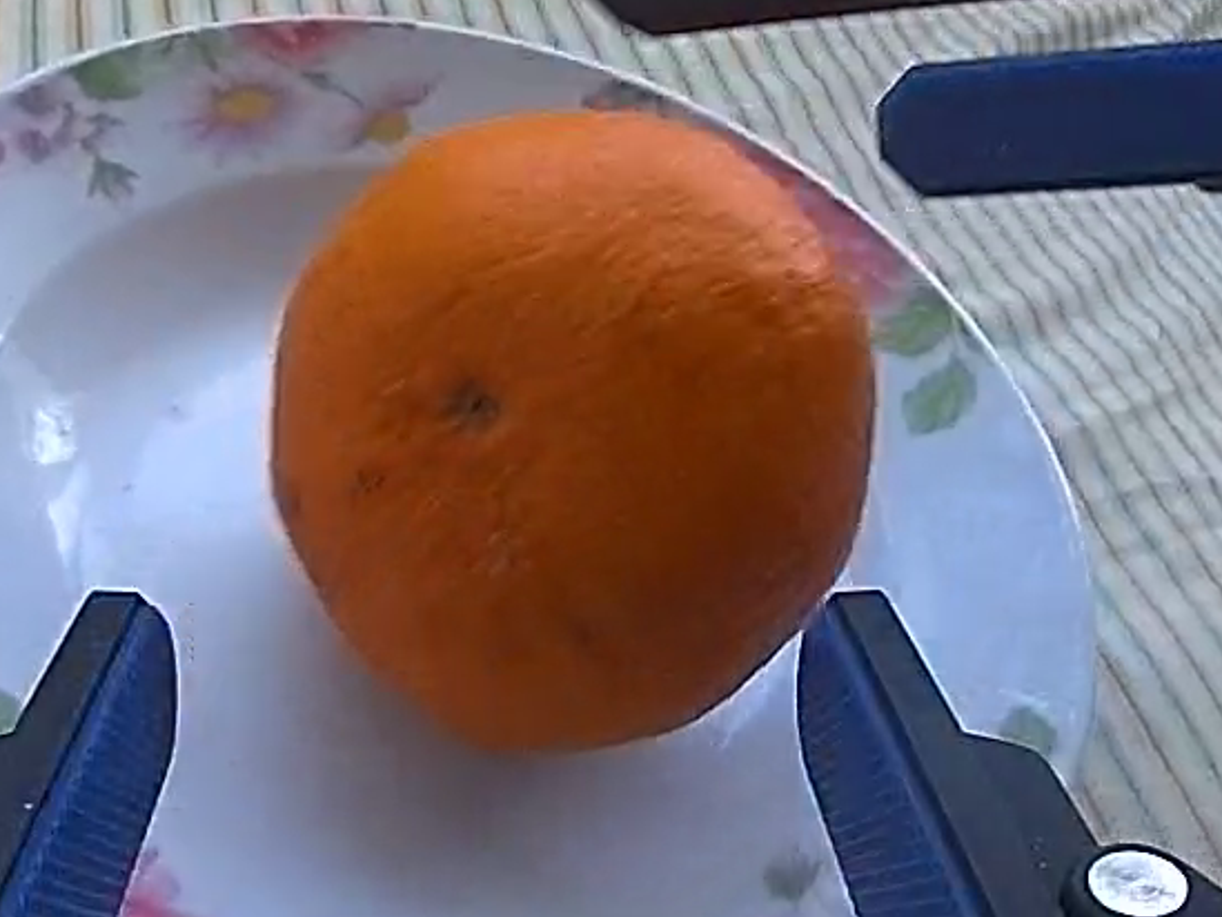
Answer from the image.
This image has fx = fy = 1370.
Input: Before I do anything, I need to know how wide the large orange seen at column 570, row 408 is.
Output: approximately 6.5 cm
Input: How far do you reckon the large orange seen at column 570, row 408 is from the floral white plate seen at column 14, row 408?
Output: approximately 8.8 cm
